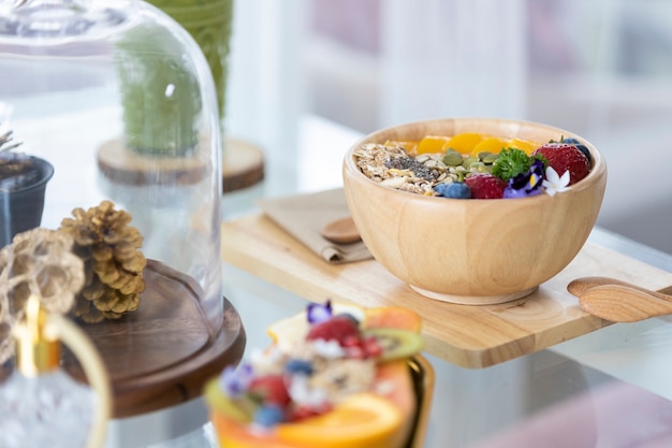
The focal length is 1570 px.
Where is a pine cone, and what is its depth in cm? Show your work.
Location: (106, 262)
Edge pixels: (100, 203), (114, 318)
Apparent span = √((114 - 100)² + (318 - 203)²) = 116 px
Actual span ≈ 6.7 cm
Depth = focal length × actual span / apparent span = 1570 × 6.7 / 116 = 90.7 cm
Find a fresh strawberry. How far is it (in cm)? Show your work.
Location: (565, 160)
Edge pixels: (539, 147), (588, 172)
Apparent span = √((588 - 539)² + (172 - 147)²) = 55 px
Actual span ≈ 3.3 cm
Depth = focal length × actual span / apparent span = 1570 × 3.3 / 55 = 94.2 cm
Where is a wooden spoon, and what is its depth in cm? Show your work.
Location: (341, 231)
Edge pixels: (322, 230), (359, 232)
Apparent span = √((359 - 322)² + (232 - 230)²) = 37 px
Actual span ≈ 2.5 cm
Depth = focal length × actual span / apparent span = 1570 × 2.5 / 37 = 106.1 cm
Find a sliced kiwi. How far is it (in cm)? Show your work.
Location: (395, 342)
Edge pixels: (362, 334), (421, 347)
Apparent span = √((421 - 362)² + (347 - 334)²) = 60 px
Actual span ≈ 3.1 cm
Depth = focal length × actual span / apparent span = 1570 × 3.1 / 60 = 81.1 cm
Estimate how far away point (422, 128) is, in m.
1.042
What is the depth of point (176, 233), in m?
0.997
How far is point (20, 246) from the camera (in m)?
0.897
